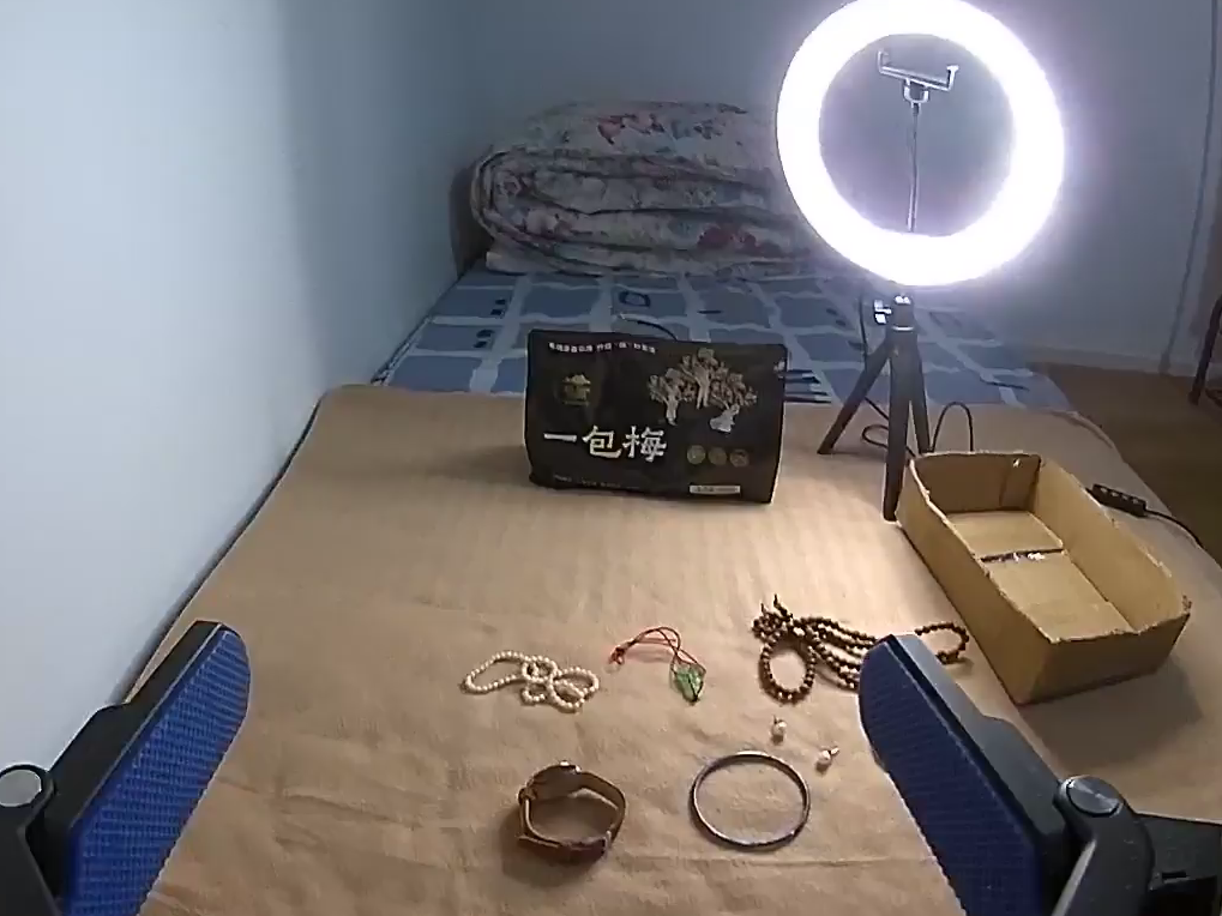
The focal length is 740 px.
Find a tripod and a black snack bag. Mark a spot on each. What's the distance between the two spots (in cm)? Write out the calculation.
Tripod: pixel (900, 356), depth ≈ 63.4 cm
Black snack bag: pixel (619, 410), depth ≈ 66.7 cm
Gap across the image ≈ 26.9 cm
Depth gap = 66.7 - 63.4 = 3.3 cm
Distance = √(gap across the image² + depth gap²) = √(26.9² + 3.3²) = 27.1 cm
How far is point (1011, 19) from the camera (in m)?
1.440
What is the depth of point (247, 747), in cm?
41.0
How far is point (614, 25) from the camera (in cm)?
158.5
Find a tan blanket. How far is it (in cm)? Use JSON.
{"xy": [347, 914], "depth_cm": 31.6}
